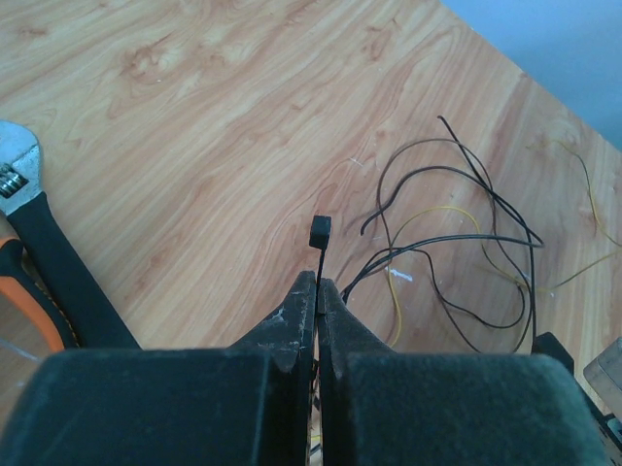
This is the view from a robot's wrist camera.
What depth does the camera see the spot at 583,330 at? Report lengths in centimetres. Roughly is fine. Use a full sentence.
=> The z-distance from the camera to the spot at 583,330 is 36 centimetres.
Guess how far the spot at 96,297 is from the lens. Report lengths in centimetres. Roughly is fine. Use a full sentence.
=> Measured from the camera, the spot at 96,297 is 21 centimetres away.
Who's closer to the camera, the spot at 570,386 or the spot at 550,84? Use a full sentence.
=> Between the spot at 570,386 and the spot at 550,84, the one more in the foreground is the spot at 570,386.
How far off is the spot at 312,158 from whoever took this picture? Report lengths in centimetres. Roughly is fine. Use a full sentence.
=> The distance between the lens and the spot at 312,158 is 32 centimetres.
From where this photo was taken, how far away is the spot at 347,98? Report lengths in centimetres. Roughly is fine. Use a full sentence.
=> The estimated depth of the spot at 347,98 from the camera is 36 centimetres.
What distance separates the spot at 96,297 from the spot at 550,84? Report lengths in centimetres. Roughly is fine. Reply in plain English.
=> Straight-line distance, the spot at 96,297 to the spot at 550,84: 62 centimetres.
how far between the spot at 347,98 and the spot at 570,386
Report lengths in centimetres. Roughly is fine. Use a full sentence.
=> The distance of the spot at 347,98 from the spot at 570,386 is about 35 centimetres.
